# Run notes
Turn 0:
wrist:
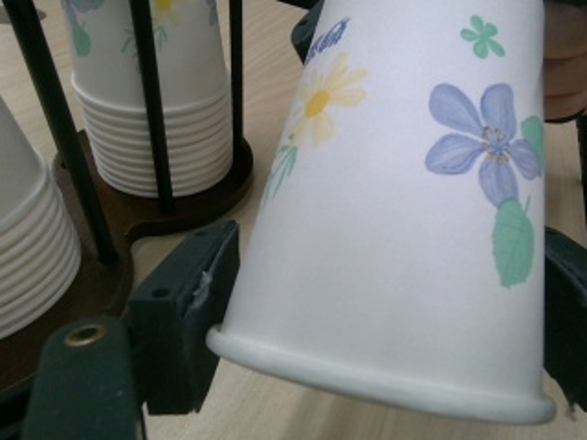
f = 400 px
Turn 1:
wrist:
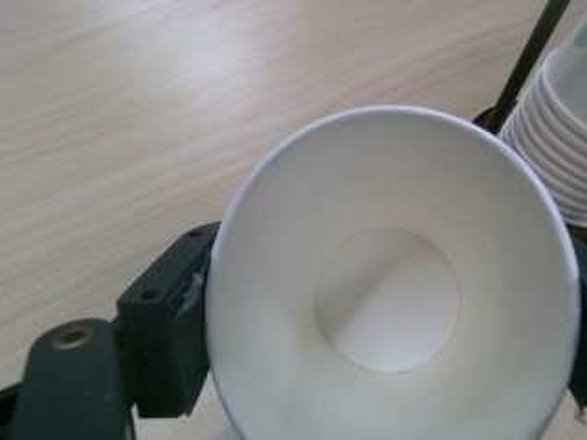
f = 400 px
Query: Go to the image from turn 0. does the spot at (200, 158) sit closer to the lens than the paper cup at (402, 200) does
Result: Nope
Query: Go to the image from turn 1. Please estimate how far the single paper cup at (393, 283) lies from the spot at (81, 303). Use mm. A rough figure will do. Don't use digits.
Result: One hundred twenty-two millimetres
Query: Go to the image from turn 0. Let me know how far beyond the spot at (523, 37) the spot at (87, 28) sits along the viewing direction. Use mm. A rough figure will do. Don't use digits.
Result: Ninety-six millimetres
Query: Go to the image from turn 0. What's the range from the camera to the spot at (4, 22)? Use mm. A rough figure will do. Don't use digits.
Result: Three hundred seventy-eight millimetres
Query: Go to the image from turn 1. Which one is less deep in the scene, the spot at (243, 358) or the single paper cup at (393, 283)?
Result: The spot at (243, 358)
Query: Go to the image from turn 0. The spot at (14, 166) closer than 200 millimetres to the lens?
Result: Yep
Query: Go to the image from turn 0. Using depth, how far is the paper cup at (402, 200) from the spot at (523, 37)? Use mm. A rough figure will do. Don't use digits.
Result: Forty-one millimetres
